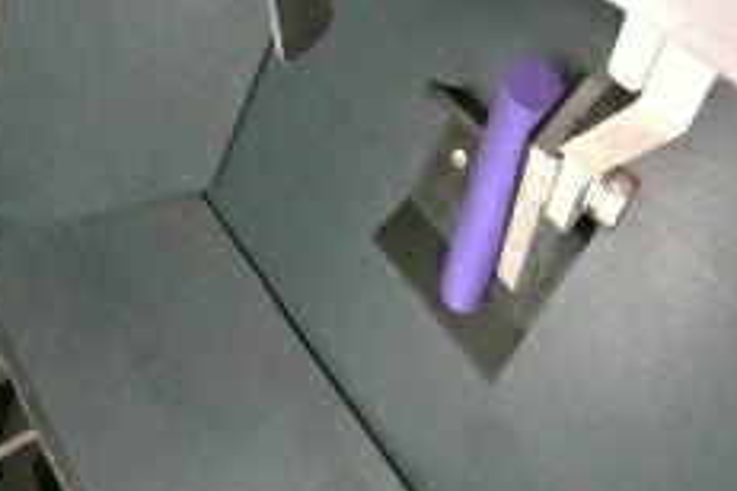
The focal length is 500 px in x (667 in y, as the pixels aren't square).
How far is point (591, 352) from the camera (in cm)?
34.9
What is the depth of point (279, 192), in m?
0.47
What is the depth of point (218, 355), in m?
0.46
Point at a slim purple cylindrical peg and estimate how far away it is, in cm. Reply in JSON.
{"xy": [489, 189], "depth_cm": 28.0}
